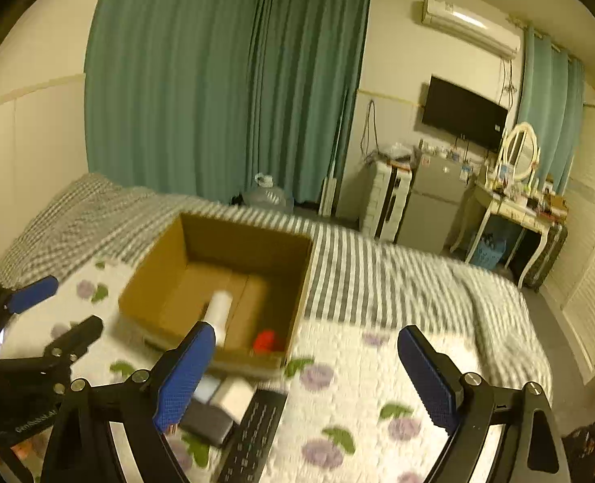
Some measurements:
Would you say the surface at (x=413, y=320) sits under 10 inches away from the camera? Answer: no
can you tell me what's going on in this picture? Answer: two black grippers with blue pads are over a flowery bed that has an open cardboard box and a few small items on it, with a bedroom in the background.
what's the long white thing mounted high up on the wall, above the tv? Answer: an air conditioner
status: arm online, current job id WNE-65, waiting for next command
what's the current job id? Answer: the current job id is WNE-65.
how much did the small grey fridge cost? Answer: can't tell from the photo
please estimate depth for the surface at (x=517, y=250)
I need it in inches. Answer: 67.6 inches
